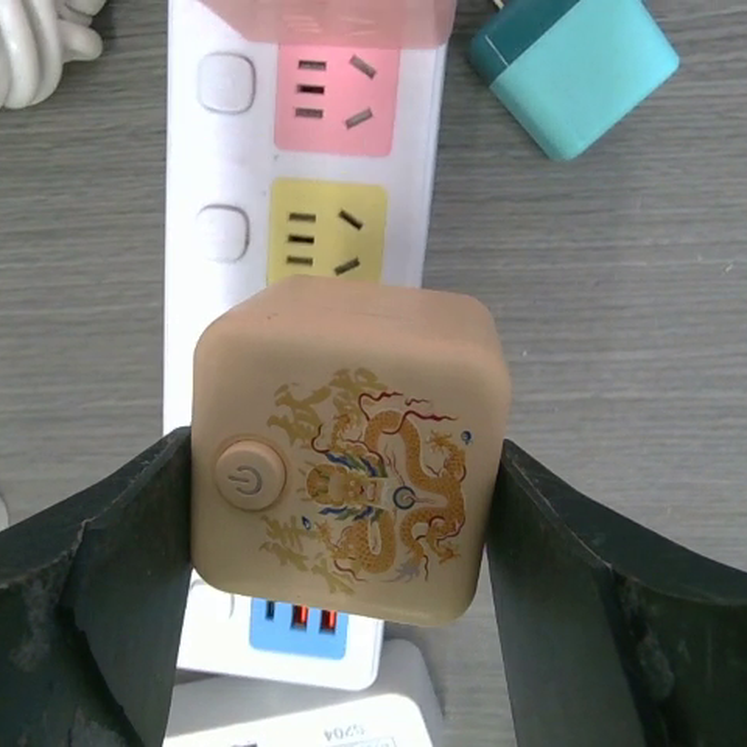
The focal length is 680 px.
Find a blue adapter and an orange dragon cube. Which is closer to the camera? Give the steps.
Blue adapter: pixel (570, 58), depth ≈ 18.3 cm
Orange dragon cube: pixel (350, 372), depth ≈ 11.5 cm
Depths: 11.5 < 18.3
Closer: orange dragon cube
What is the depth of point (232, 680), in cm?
26.9
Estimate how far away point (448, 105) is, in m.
0.214
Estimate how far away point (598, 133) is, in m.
0.188
